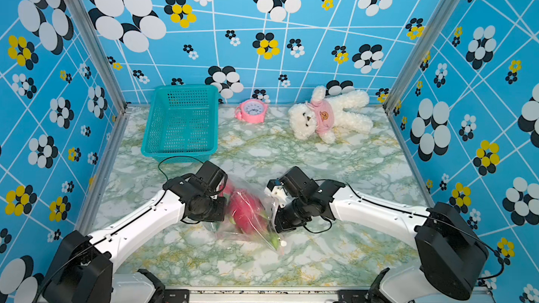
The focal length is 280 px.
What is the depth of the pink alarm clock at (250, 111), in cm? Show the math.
Opposite edges: (234, 111), (267, 111)
True span ≈ 13.8 cm
Span in pixels = 267 - 234 = 33 px
Distance from the camera = focal length * true span / span in pixels = 280 * 13.8 / 33 = 117.1 cm
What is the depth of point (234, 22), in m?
0.97
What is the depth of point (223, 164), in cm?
104.4
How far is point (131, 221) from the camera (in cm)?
49.1
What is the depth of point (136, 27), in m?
0.99
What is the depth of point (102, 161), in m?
1.10
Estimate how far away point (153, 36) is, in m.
1.01
